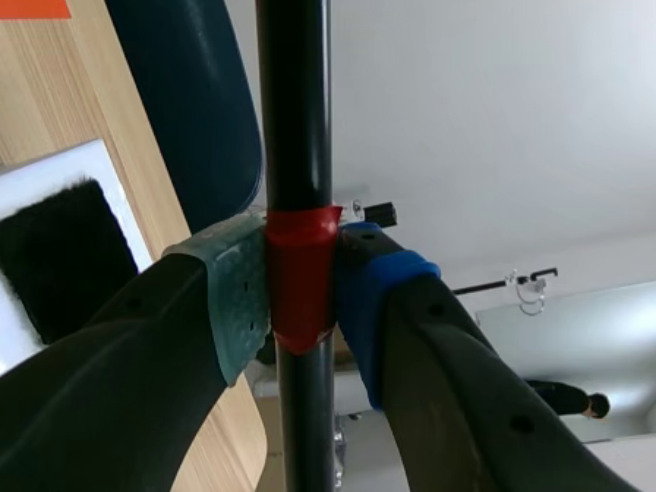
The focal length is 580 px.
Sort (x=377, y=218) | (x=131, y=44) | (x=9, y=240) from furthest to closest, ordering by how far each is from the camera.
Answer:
(x=377, y=218) → (x=131, y=44) → (x=9, y=240)

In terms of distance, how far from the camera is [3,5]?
0.427 m

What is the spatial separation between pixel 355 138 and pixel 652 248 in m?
1.576

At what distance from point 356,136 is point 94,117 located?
4.711 feet

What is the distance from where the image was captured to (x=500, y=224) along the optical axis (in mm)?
2403

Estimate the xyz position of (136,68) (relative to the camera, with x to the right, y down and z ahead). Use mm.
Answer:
(-203, -189, 610)

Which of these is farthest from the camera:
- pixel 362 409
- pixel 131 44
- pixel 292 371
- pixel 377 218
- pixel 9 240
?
pixel 362 409

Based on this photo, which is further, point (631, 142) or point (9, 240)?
point (631, 142)

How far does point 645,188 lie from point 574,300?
61.8cm

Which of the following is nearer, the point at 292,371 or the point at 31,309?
the point at 292,371

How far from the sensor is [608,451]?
7.590 ft

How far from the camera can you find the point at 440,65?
5.401 feet

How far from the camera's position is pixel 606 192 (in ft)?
7.330

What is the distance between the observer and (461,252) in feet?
8.513

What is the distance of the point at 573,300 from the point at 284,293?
2716 millimetres

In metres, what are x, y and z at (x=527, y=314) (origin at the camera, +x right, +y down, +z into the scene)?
(0.928, 0.315, 2.629)

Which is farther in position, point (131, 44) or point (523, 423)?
point (131, 44)

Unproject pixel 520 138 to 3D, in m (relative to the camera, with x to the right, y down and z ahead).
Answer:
(0.659, -0.369, 1.918)

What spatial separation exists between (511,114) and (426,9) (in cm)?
51.2

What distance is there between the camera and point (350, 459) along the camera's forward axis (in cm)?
253.0

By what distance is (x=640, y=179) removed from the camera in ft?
7.087

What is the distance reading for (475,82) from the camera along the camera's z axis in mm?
1701

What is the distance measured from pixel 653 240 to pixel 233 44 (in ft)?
8.137
